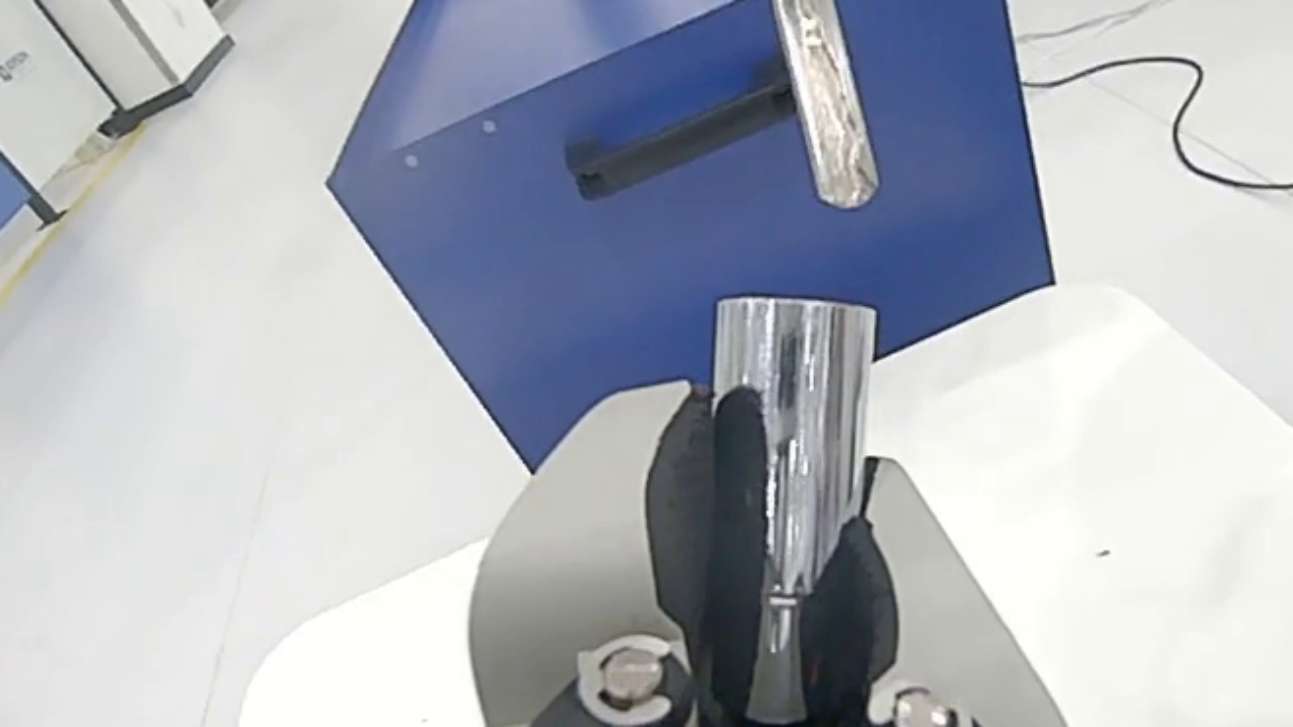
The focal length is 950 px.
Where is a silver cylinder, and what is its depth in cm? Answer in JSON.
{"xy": [798, 352], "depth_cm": 11.5}
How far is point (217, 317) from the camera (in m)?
2.805
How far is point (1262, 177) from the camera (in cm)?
165.3
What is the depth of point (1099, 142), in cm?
190.7
